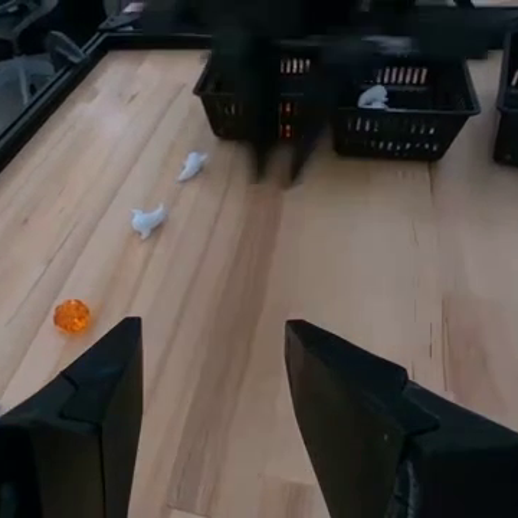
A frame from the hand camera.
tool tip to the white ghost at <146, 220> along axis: 257 millimeters
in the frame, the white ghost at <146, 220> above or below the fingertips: above
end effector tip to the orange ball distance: 218 millimeters
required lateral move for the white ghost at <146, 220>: left
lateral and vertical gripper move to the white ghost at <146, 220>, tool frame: left: 47 millimeters, down: 38 millimeters
